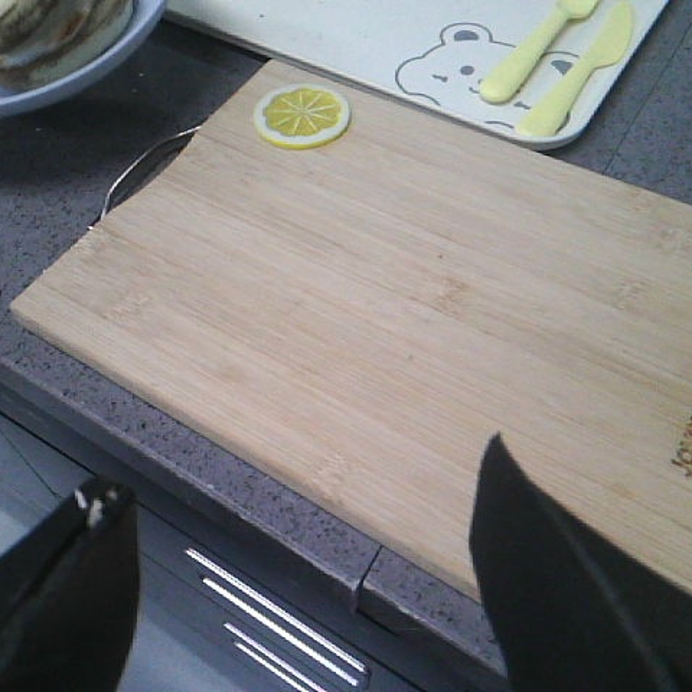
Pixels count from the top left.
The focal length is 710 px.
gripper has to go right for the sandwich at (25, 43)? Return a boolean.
False
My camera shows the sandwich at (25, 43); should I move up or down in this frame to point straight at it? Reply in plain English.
It's up.
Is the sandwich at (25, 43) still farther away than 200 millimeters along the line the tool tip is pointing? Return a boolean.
True
